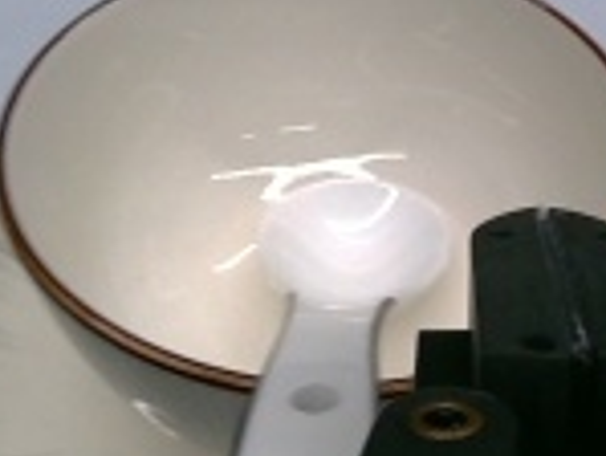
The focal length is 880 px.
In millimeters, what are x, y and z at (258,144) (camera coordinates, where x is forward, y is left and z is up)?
(202, 9, 18)

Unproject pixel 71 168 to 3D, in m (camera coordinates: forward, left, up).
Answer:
(0.173, 0.041, 0.010)

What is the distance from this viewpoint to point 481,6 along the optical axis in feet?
0.620

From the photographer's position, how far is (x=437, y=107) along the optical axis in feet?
0.652

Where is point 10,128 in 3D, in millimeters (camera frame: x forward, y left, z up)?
(165, 49, 17)

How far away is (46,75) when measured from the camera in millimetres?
174

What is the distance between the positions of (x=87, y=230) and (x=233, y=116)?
4.4cm

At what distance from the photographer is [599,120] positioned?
6.61 inches

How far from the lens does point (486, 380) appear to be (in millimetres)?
81

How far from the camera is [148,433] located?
0.187 meters

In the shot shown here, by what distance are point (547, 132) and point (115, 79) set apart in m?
0.087

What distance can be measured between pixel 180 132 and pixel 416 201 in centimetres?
5.4

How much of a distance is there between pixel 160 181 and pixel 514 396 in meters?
0.121

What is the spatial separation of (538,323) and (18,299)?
146mm

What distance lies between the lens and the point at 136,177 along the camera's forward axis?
185mm

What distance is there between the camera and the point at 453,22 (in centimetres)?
19.3

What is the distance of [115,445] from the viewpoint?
18.6 centimetres
